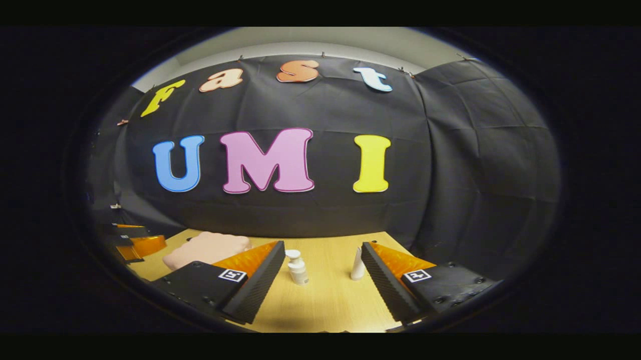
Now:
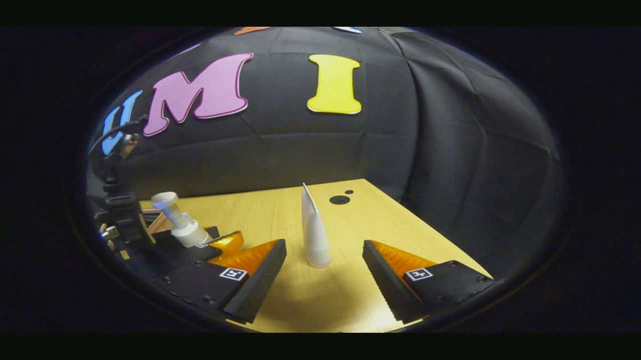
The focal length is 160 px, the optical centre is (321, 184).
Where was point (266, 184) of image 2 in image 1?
[319, 234]
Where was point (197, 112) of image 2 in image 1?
[276, 185]
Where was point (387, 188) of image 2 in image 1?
[402, 236]
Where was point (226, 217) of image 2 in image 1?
hidden
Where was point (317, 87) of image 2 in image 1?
[360, 171]
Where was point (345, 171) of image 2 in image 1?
[373, 226]
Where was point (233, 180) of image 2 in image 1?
[295, 230]
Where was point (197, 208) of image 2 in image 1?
hidden
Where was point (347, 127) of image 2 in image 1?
[377, 200]
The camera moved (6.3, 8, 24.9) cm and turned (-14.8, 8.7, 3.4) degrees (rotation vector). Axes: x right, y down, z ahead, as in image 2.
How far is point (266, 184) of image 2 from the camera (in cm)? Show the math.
In image 1: (319, 234)
Lens distortion: too large to triangulate
Estimated depth: about 48.5 cm
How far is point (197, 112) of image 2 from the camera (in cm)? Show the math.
In image 1: (276, 185)
Lens distortion: too large to triangulate
Estimated depth: about 28.5 cm
